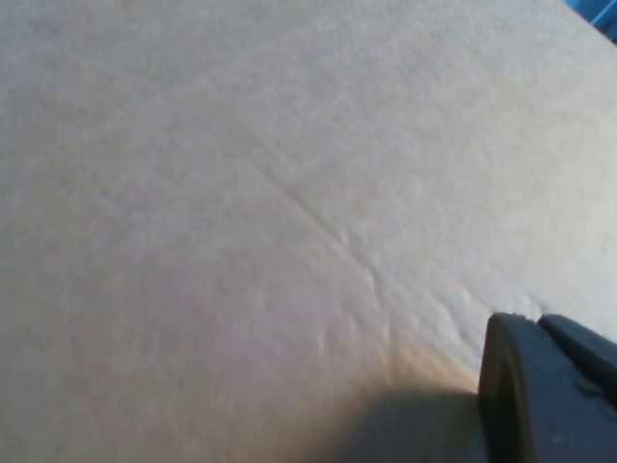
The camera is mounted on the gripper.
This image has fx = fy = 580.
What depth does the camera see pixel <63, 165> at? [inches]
5.1 inches.

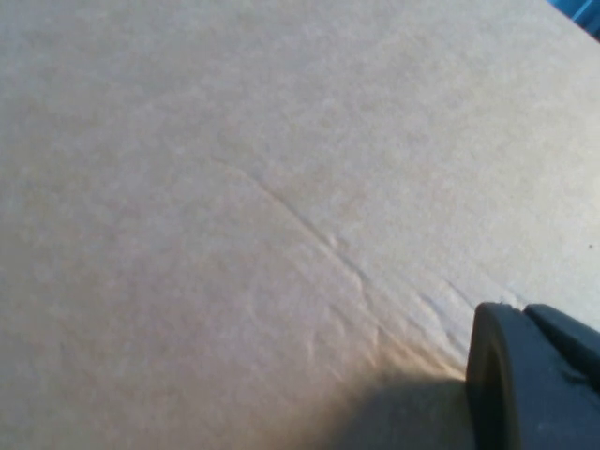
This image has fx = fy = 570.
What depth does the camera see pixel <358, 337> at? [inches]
4.9 inches.

